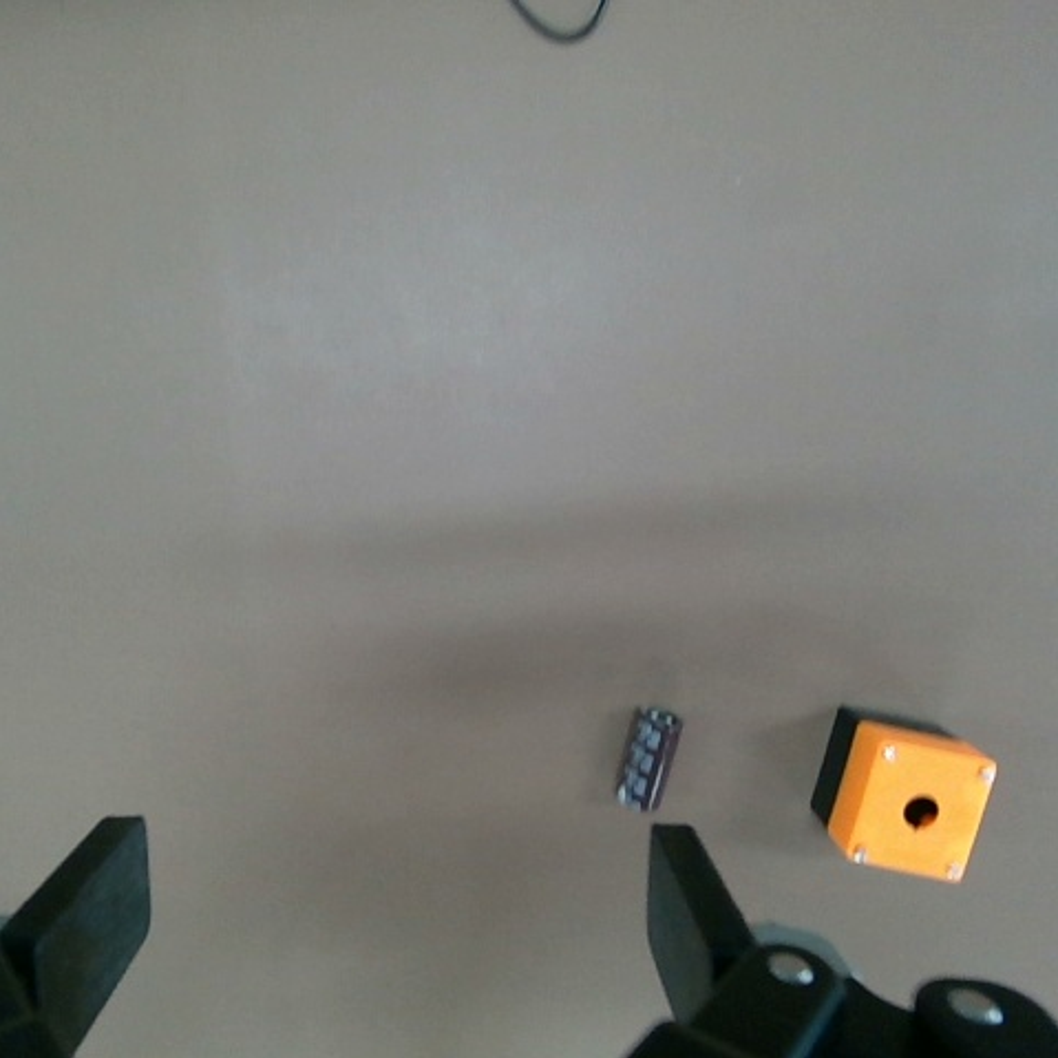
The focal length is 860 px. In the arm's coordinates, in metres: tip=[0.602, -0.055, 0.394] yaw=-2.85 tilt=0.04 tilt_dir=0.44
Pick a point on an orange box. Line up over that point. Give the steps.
Orange box: pixel (902, 789)
Spot straight below the gripper: (466, 551)
Error right in the picture ≈ 0.258 m
Error up in the picture ≈ -0.135 m
Picture right, in the arm's axes = (cos(yaw), sin(yaw)) = (cos(-2.85), sin(-2.85)) = (-0.958, -0.287)
Picture up, in the arm's axes = (-sin(yaw), cos(yaw)) = (0.287, -0.958)
Move = error right * picture right + error up * picture up = 0.258 * (-0.958, -0.287) + (-0.135) * (0.287, -0.958) = (-0.286, 0.055) m
Target = tip + move = (0.602, -0.055) + (-0.286, 0.055) = (0.316, 0.000) m
Length of the move = sqrt((-0.286)^2 + 0.055^2) = 0.291 m
Lined up to begin with (within 0.02 m)? 0.291 >= 0.02, so no
